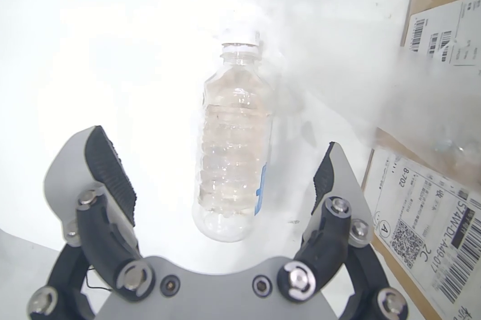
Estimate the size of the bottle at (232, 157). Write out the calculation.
Real size ≈ 17.6 cm
Edges: (225, 241), (244, 27)
Apparent size = sqrt((244 - 225)^2 + (241 - 27)^2) = 215 px
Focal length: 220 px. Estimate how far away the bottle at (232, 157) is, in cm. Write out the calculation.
Distance from the camera = focal length * real size / apparent size = 220 * 17.6 / 215 = 18.0 cm
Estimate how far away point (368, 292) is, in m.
0.069
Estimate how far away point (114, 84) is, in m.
0.226
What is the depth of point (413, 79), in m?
0.173
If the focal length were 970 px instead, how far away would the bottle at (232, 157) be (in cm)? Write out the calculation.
Distance from the camera = focal length * real size / apparent size = 970 * 17.6 / 215 = 79.4 cm
